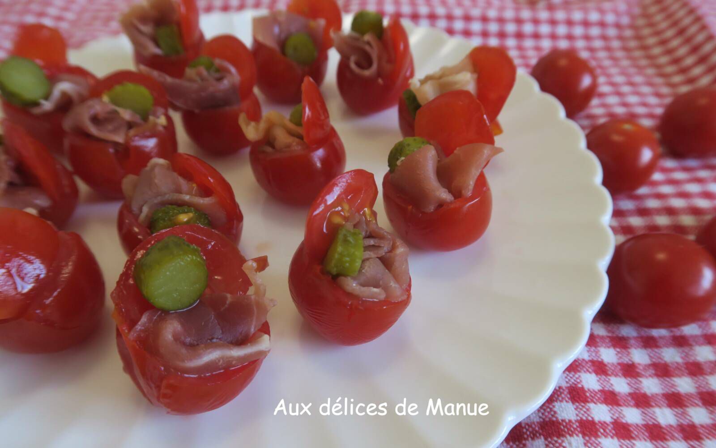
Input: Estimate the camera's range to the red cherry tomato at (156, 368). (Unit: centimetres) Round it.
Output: 14 cm.
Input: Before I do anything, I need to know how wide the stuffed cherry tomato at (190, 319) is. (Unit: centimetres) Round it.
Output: 3 cm.
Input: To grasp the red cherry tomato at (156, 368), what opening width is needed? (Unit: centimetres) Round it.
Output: 3 cm.
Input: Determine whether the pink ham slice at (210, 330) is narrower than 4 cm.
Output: Yep.
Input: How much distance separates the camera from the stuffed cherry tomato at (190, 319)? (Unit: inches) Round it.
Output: 6 in.
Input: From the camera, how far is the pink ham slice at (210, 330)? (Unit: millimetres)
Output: 144 mm.
